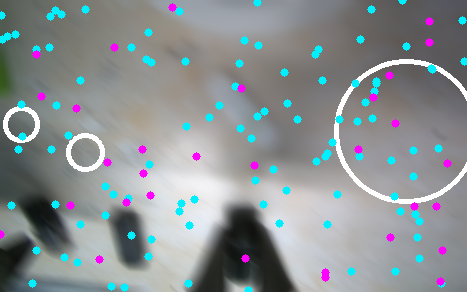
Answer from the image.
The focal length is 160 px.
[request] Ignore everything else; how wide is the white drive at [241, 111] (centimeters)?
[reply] 1.7
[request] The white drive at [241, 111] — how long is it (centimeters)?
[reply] 6.3
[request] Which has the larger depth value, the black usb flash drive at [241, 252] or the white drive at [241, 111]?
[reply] white drive
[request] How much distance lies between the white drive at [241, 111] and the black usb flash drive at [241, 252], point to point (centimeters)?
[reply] 7.9
